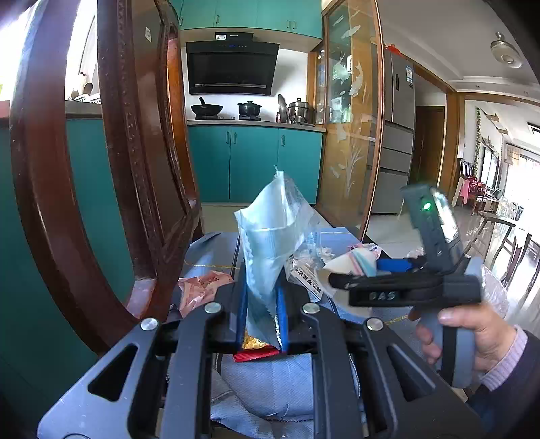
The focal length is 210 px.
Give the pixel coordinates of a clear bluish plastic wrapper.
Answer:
[266, 233]

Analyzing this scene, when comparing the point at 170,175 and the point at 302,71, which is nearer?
the point at 170,175

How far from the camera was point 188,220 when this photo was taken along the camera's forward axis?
0.357m

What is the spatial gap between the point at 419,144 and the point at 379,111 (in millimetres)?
4059

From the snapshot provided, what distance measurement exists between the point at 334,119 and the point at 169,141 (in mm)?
1673

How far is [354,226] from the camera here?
4.372ft

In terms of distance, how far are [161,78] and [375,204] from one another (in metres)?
2.149

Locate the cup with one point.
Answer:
[351, 261]

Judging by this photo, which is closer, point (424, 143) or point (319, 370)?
point (319, 370)

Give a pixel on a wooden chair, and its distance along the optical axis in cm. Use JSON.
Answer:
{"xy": [125, 169], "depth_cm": 17.0}

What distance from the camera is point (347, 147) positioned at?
1.403 metres

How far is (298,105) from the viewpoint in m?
1.943

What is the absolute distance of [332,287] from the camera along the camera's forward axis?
0.167 m

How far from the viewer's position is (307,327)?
0.070 meters

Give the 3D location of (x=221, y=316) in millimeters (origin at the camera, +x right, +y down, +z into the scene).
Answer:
(-16, 39, 75)

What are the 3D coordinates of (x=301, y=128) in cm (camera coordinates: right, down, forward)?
(35.1, -79.3, 171.4)

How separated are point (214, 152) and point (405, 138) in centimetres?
192.3

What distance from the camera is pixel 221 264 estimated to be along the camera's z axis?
395mm

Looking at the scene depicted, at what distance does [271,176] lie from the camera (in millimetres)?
1848

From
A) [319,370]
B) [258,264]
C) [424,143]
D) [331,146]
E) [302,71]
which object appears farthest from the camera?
[424,143]
